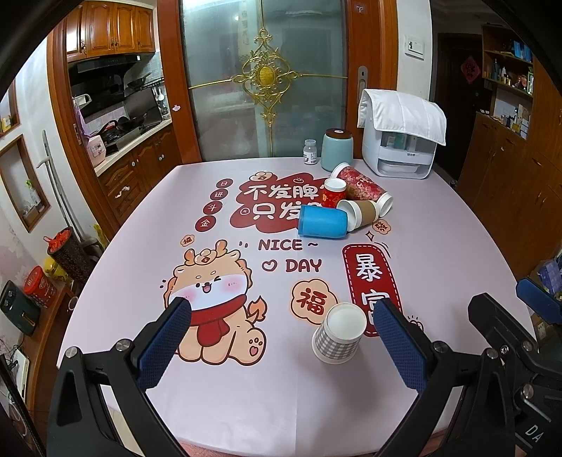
Prompt: Could you estimate how far the surface at (374, 378) is from the camera? Roughly is fine.
Response: 25 cm

Prompt: What's the distance from my viewpoint to the surface at (263, 158)? Roughly is fine.
Response: 81 cm

Prompt: From where this photo was taken, how far away is the surface at (191, 290)? Roughly is fine.
Response: 39 cm

Prompt: Of the surface at (370, 251) and the surface at (305, 335), which one is farther from the camera?
Response: the surface at (370, 251)

